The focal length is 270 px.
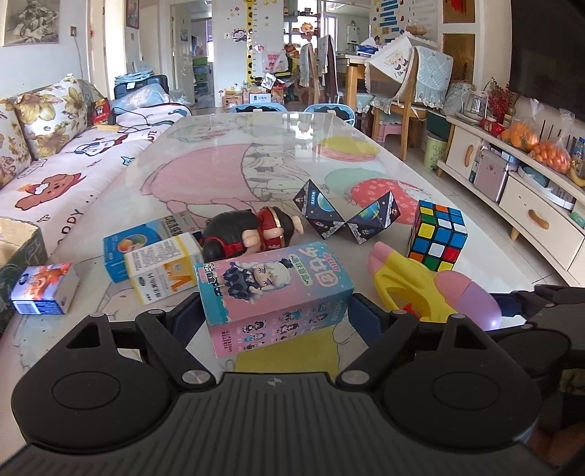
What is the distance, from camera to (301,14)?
3.417 metres

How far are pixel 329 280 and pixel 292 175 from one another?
30.5 cm

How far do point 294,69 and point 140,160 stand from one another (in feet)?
12.008

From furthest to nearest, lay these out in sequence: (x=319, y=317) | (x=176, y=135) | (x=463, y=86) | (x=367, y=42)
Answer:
(x=367, y=42) → (x=463, y=86) → (x=176, y=135) → (x=319, y=317)

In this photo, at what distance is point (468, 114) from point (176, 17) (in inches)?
155.98

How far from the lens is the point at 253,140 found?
579 mm

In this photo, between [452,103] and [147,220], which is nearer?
[147,220]

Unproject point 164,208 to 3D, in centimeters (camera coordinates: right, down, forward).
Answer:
(-14.6, -3.3, 33.4)

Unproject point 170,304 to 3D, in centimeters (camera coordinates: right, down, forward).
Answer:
(-8.6, 5.6, 20.3)

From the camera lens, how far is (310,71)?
2.157 m

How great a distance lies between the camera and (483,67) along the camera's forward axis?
1108mm

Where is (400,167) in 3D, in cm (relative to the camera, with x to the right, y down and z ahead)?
(23.1, -12.4, 46.4)

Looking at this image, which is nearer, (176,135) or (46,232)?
(46,232)

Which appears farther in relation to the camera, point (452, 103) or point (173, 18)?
point (173, 18)

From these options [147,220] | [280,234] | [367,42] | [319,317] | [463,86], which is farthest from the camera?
[367,42]

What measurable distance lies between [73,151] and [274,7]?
140.20 inches

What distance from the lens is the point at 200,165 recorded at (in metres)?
0.460

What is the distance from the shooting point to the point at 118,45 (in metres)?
1.850

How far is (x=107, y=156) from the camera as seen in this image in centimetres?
81.1

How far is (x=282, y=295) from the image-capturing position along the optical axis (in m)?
0.126

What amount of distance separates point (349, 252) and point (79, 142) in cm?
132.6

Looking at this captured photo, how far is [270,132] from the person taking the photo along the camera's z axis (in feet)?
2.105

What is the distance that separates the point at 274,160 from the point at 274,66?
12.026ft
